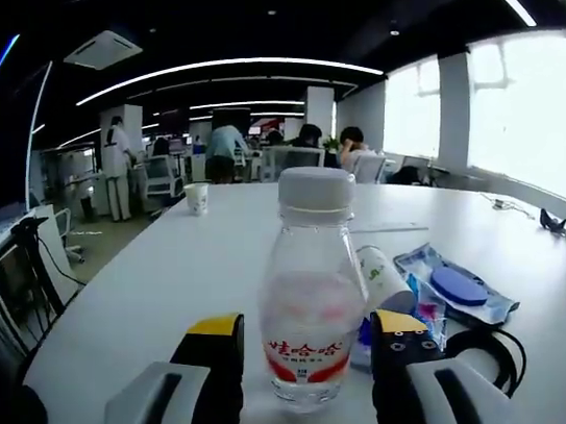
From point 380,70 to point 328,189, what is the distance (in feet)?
16.323

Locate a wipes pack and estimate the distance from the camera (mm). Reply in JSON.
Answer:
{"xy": [458, 288], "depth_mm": 229}

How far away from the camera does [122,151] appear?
240.8cm

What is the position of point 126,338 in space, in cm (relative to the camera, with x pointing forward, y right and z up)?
(17.6, -18.6, -14.1)

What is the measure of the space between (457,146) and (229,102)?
17.492 feet

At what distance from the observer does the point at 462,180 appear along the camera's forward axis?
1860 millimetres

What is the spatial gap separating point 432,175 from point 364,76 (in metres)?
3.325

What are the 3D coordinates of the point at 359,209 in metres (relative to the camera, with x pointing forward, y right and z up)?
(0.633, 0.226, 0.007)

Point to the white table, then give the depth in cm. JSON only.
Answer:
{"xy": [153, 288], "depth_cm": 27.5}

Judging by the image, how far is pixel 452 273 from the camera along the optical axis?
0.267 meters

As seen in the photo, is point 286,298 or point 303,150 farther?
point 303,150

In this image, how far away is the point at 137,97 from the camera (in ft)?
14.026

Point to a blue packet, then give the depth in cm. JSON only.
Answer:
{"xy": [426, 314], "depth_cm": 20.5}

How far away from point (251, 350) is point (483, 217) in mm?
884

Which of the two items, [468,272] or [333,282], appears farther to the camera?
[468,272]

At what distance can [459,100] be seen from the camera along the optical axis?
1951 mm

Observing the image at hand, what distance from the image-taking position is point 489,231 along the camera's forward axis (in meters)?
0.447

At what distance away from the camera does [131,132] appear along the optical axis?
398.4cm

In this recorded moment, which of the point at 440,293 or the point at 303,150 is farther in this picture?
the point at 303,150

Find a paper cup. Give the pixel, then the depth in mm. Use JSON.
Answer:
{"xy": [196, 198], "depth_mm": 572}

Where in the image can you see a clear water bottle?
(310, 298)

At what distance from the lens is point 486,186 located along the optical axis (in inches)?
63.58

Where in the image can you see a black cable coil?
(492, 352)
